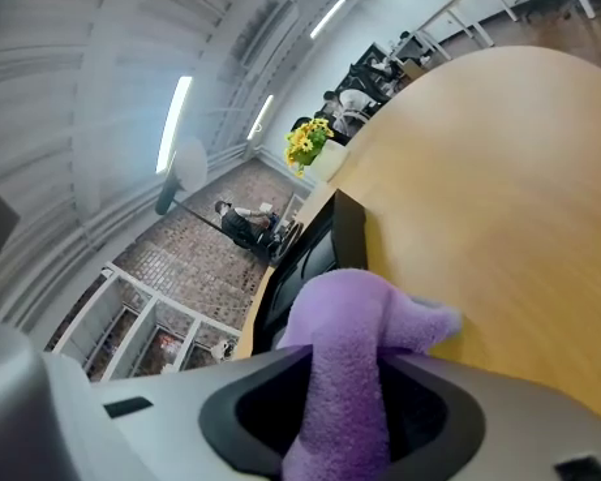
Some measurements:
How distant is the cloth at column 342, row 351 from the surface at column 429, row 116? I get 0.296 m.
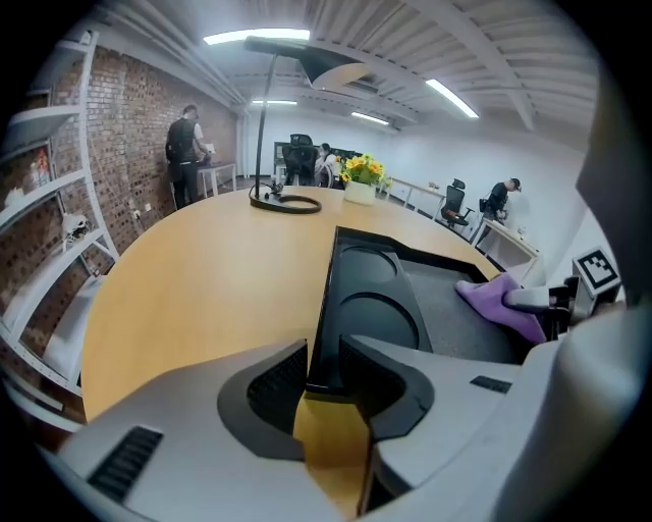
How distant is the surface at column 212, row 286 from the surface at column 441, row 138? I get 5.080 m.
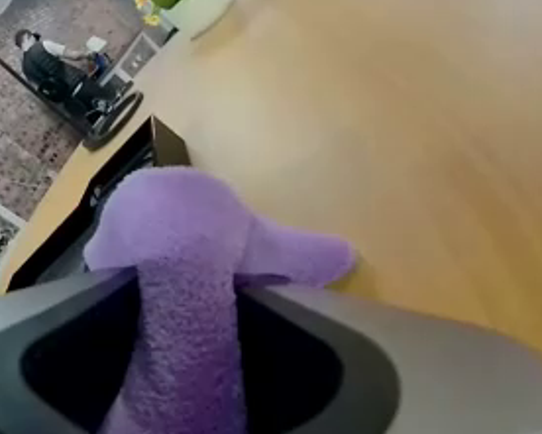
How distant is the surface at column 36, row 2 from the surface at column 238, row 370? I get 4.597 m.
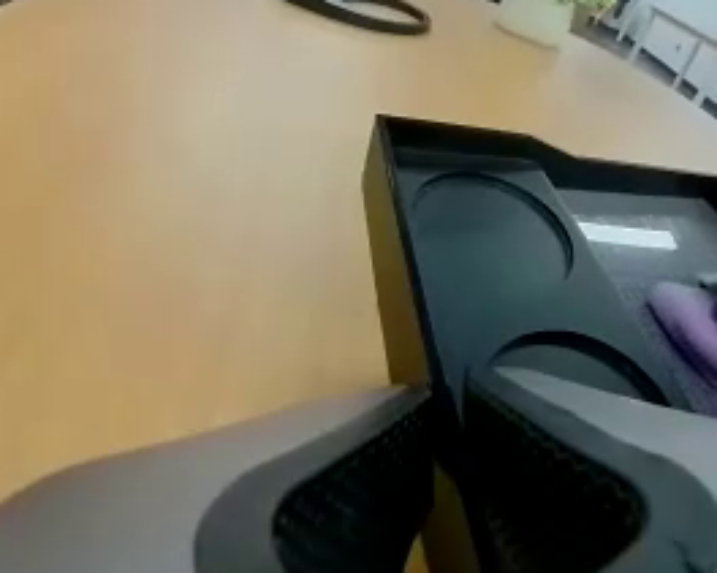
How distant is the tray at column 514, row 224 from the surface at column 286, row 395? I get 0.116 m.
